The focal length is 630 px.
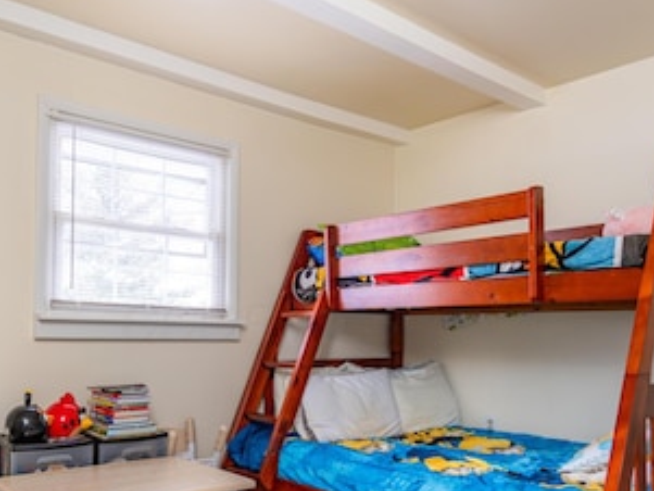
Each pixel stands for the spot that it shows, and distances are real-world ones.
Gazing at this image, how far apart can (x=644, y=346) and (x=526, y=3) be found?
1636 mm

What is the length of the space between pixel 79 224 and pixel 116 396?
0.90 meters

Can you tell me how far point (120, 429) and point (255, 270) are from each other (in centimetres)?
137

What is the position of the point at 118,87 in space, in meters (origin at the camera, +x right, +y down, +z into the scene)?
(-1.10, -0.81, 3.30)

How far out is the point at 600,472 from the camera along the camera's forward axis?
2562 millimetres

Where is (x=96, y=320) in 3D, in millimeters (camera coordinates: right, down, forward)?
(-1169, 380, 3048)

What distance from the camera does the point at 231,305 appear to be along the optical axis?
12.0 ft

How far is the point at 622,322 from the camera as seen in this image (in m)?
3.50

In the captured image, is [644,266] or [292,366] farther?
[292,366]

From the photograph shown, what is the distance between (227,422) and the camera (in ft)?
11.7

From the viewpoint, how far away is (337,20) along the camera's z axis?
2.83 metres

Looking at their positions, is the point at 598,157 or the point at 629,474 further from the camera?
the point at 598,157

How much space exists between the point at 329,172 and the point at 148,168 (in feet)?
4.37

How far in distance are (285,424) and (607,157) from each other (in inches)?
89.8

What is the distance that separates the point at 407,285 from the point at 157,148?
1561 millimetres

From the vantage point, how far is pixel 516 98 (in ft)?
12.6

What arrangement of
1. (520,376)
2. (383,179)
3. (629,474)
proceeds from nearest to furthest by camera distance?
1. (629,474)
2. (520,376)
3. (383,179)

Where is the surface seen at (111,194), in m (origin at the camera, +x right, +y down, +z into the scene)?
(-1.14, -0.26, 3.24)

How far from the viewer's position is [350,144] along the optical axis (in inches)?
178

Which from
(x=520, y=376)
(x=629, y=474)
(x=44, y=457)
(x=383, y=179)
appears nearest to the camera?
(x=629, y=474)

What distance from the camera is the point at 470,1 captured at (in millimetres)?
2993

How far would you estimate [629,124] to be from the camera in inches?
144

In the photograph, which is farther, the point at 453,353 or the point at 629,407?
the point at 453,353
